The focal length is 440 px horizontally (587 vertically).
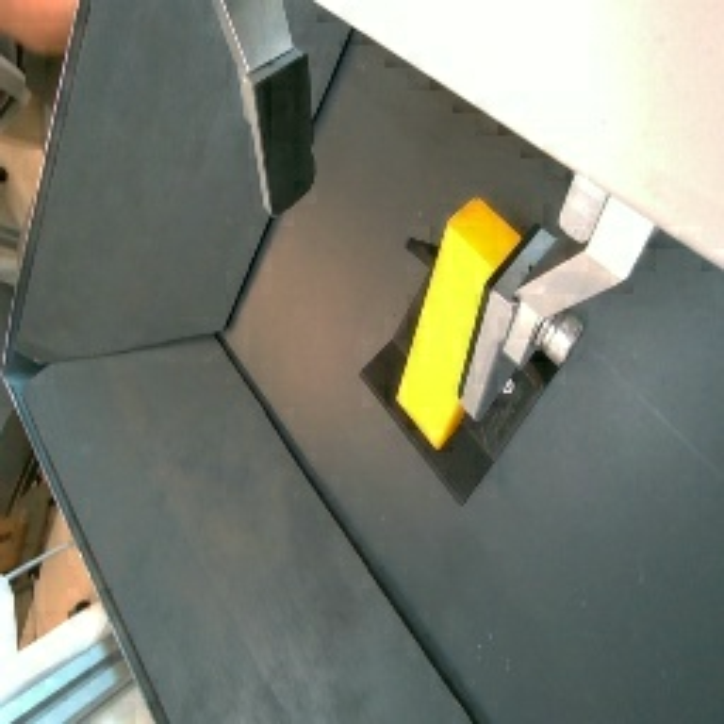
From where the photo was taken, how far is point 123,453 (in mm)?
473

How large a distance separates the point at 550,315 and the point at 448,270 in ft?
0.570

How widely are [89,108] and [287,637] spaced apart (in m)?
0.417

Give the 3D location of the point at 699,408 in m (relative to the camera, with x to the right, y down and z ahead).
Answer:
(0.235, 0.024, 0.296)

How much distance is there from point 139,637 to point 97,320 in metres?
0.263

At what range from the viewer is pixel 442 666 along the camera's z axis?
408 mm

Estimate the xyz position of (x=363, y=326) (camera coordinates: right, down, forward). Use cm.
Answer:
(0.9, -2.5, 42.6)

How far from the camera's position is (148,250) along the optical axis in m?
0.472

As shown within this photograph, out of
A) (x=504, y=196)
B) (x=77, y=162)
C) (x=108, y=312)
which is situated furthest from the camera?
(x=108, y=312)

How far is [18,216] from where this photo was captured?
7.268 feet

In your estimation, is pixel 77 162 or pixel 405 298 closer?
pixel 405 298

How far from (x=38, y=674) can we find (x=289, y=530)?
0.831 ft

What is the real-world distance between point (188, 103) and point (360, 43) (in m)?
0.169

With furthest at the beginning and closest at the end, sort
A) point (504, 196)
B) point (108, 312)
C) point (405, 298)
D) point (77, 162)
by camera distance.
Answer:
1. point (108, 312)
2. point (77, 162)
3. point (405, 298)
4. point (504, 196)

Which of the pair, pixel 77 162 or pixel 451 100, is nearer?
pixel 451 100

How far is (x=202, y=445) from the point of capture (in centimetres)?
47.6

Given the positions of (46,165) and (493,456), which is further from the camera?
(46,165)

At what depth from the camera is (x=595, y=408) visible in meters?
0.329

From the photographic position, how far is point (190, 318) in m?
0.508

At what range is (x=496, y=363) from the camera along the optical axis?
0.380ft

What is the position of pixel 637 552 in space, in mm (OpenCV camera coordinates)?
(208, 105, 321)

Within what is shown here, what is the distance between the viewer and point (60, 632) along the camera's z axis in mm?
442

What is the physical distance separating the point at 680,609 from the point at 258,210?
0.442 m
